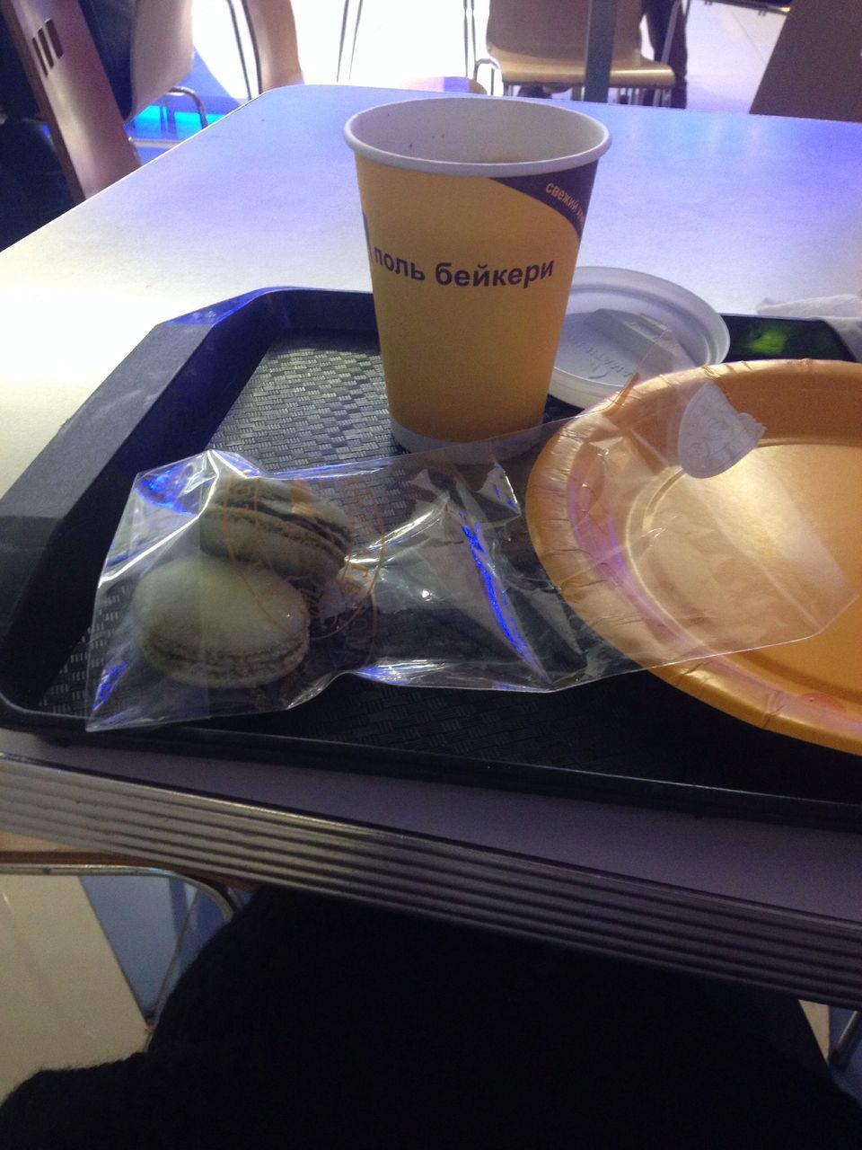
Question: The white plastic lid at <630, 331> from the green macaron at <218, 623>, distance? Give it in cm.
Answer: 23.1 cm.

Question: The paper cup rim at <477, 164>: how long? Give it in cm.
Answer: 7.2 cm.

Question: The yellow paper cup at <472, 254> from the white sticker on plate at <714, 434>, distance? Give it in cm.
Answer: 9.6 cm.

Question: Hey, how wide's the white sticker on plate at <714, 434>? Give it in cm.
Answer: 2.7 cm.

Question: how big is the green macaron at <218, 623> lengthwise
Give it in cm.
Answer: 4.6 cm.

